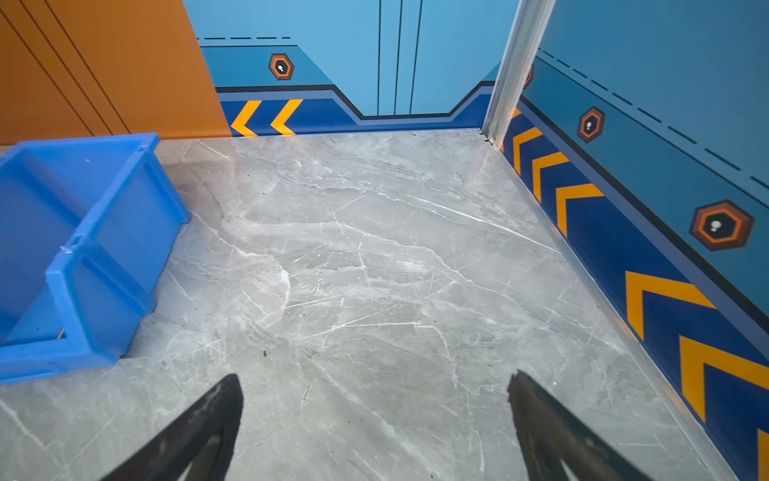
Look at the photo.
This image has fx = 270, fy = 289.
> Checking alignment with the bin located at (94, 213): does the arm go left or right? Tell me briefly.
It's left for the bin.
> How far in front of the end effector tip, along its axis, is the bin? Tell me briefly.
The bin is 16.7 cm ahead.
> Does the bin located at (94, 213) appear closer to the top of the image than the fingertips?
Yes.
